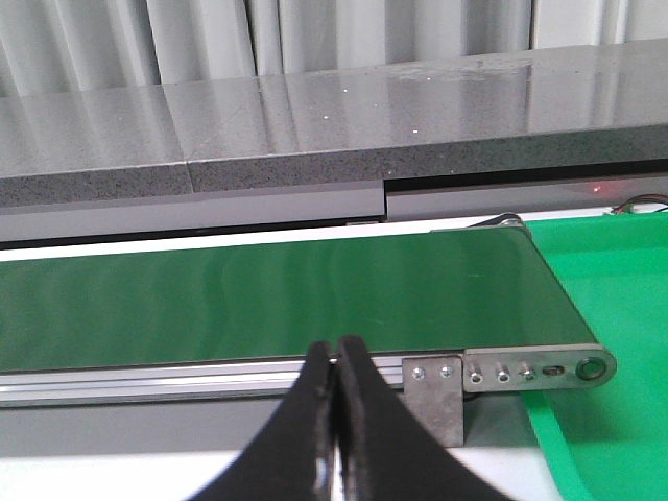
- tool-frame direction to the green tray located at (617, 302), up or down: down
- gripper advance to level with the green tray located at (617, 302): 29.0 centimeters
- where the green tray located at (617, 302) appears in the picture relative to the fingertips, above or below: above
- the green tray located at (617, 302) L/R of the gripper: right
